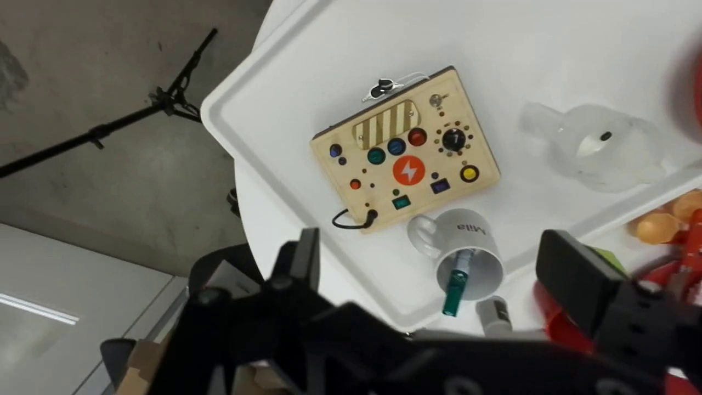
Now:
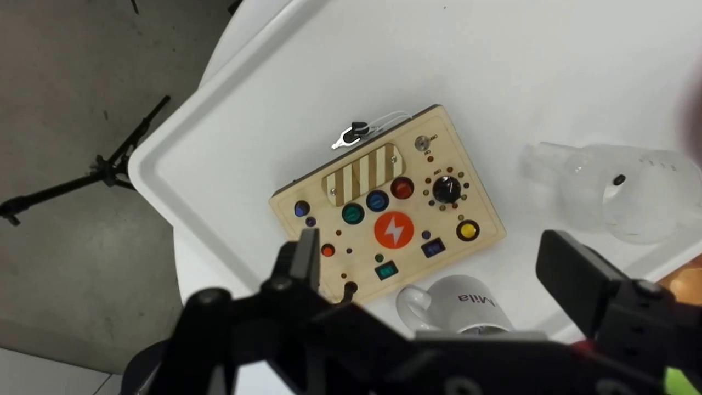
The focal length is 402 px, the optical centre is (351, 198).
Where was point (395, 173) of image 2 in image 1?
[411, 125]
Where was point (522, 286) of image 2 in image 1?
[514, 220]
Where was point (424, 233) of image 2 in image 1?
[433, 174]
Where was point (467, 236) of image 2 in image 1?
[468, 178]
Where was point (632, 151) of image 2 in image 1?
[618, 111]
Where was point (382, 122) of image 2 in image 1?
[404, 81]
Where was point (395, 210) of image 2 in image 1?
[411, 155]
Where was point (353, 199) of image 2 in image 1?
[377, 145]
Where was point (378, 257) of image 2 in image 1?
[395, 191]
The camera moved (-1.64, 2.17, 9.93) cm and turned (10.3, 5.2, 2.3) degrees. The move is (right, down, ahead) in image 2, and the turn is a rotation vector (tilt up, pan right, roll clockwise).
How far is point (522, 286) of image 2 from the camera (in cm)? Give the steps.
Same point in image 1: (514, 220)
Lens distortion: small
With the camera's turn undone = (514, 220) rotated by (-10.3, -5.2, -2.3) degrees = (478, 286)
Disparity in x = 478 − 522 = -44 px
Pixels from centre = 478 − 351 = 127 px
Depth = (focal length × move right − pixels from centre × move ahead) / disparity = (402 × (-1.64) − 127 × 9.93) / (-44) = (-659.28 − 1261.11) / (-44) = -1920.39 / (-44) = 43.6 cm
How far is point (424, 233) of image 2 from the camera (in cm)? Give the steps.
Same point in image 1: (433, 174)
Lens distortion: small
With the camera's turn undone = (433, 174) rotated by (-10.3, -5.2, -2.3) degrees = (396, 244)
Disparity in x = 396 − 424 = -28 px
Pixels from centre = 396 − 351 = 45 px
Depth = (focal length × move right − pixels from centre × move ahead) / disparity = (402 × (-1.64) − 45 × 9.93) / (-28) = (-659.28 − 446.85) / (-28) = -1106.13 / (-28) = 39.5 cm
